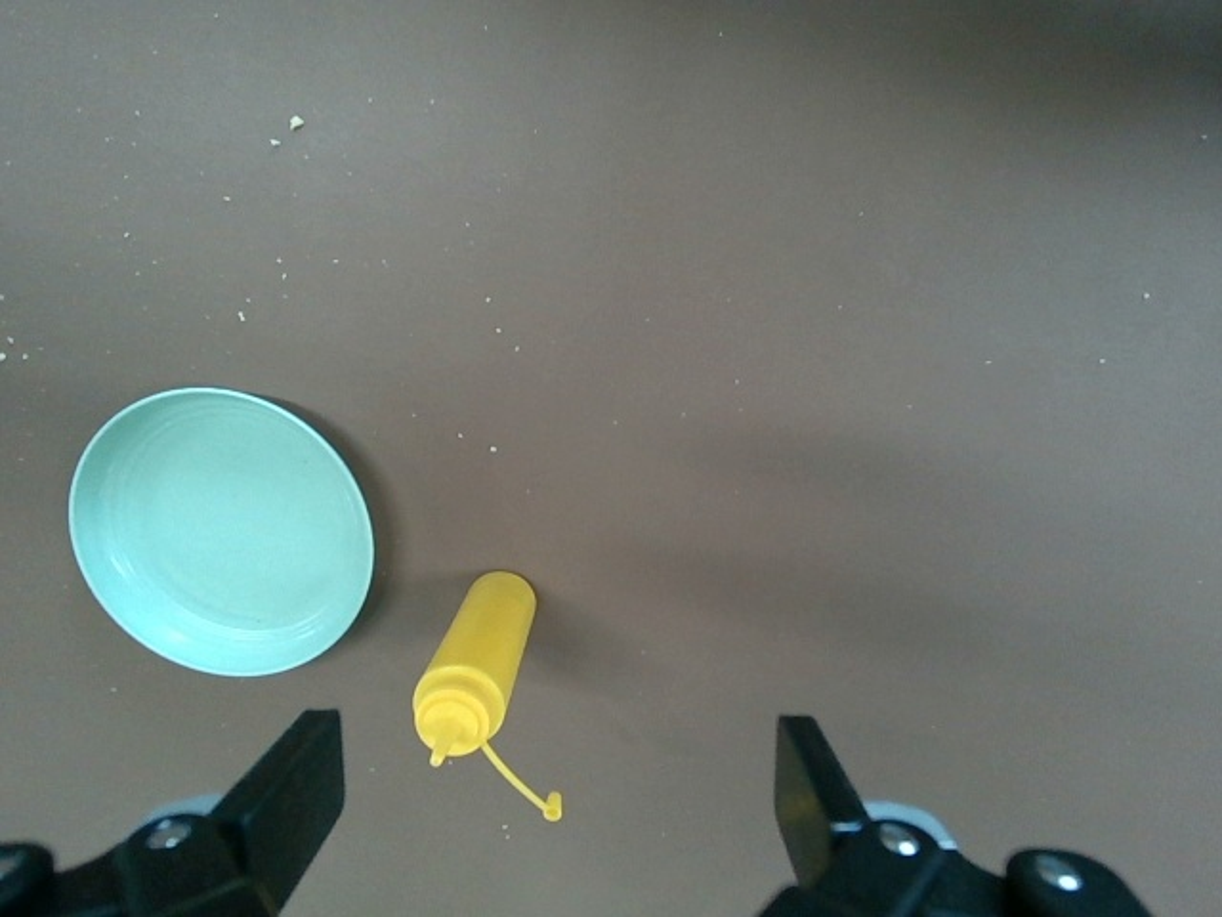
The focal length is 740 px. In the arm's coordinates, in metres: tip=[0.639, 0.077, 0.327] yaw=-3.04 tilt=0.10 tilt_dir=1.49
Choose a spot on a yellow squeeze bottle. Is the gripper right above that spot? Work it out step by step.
Yellow squeeze bottle: at (461, 702)
Where the gripper would land: (602, 446)
Gap right in the image ≈ -0.066 m
Gap up in the image ≈ -0.095 m
Image right, in the arm's axes = (cos(yaw), sin(yaw)) = (cos(-3.04), sin(-3.04)) = (-0.995, -0.101)
Image up, in the arm's axes = (-sin(yaw), cos(yaw)) = (0.101, -0.995)
Move = gap right × image right + gap up × image up = -0.066 × (-0.995, -0.101) + (-0.095) × (0.101, -0.995) = (0.056, 0.101) m
Goal = tip + move = (0.639, 0.077) + (0.056, 0.101) = (0.695, 0.178) m
Distance to move = √(0.056² + 0.101²) = 0.115 m
Lined up (within 0.02 m)? 0.115 ≥ 0.02, so no
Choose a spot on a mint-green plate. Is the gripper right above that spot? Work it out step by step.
Mint-green plate: at (218, 520)
Where the gripper would land: (602, 446)
Gap right in the image ≈ -0.259 m
Gap up in the image ≈ -0.049 m
Image right, in the arm's axes = (cos(yaw), sin(yaw)) = (cos(-3.04), sin(-3.04)) = (-0.995, -0.101)
Image up, in the arm's axes = (-sin(yaw), cos(yaw)) = (0.101, -0.995)
Move = gap right × image right + gap up × image up = -0.259 × (-0.995, -0.101) + (-0.049) × (0.101, -0.995) = (0.253, 0.075) m
Goal = tip + move = (0.639, 0.077) + (0.253, 0.075) = (0.892, 0.152) m
Distance to move = √(0.253² + 0.075²) = 0.264 m
Lined up (within 0.02 m)? 0.264 ≥ 0.02, so no
